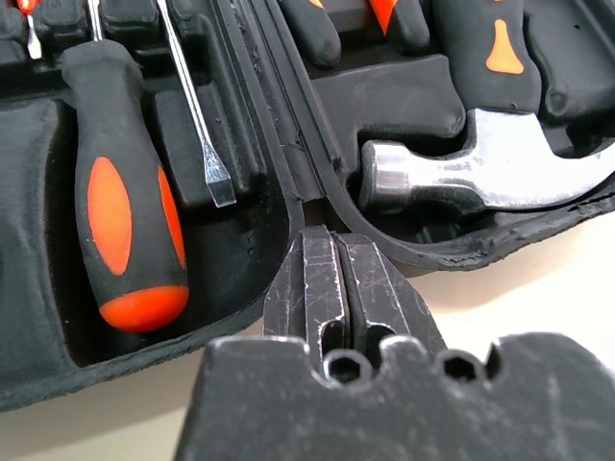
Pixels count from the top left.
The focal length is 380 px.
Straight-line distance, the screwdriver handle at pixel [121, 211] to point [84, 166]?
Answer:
roughly 1.9 centimeters
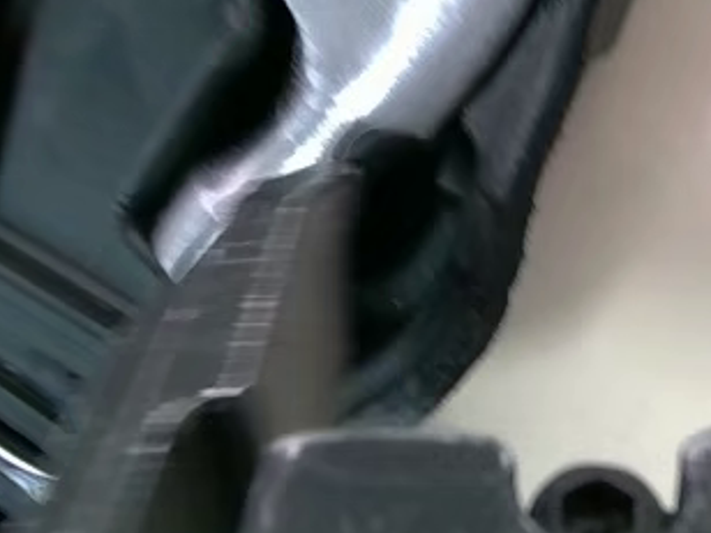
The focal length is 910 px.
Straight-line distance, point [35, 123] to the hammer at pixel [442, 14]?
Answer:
roughly 6.4 centimeters
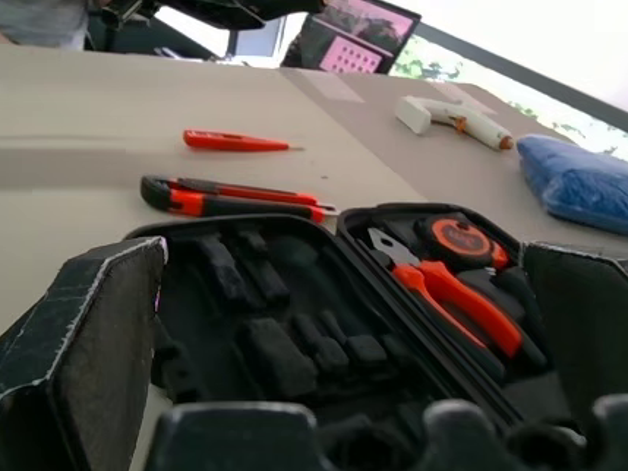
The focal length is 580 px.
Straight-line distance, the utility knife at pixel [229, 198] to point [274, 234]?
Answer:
roughly 5.5 centimeters
